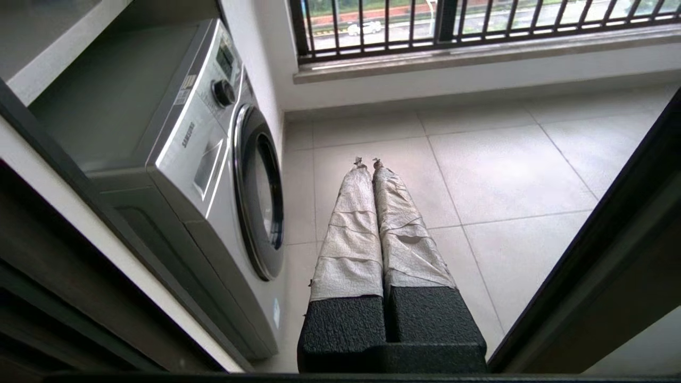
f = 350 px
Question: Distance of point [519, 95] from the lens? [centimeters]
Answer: 196

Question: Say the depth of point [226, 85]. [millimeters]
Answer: 747

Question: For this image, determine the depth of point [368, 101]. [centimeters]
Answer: 196

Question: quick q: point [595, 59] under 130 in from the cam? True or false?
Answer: true

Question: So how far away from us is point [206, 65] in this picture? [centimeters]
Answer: 72

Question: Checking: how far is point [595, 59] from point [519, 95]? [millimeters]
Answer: 410

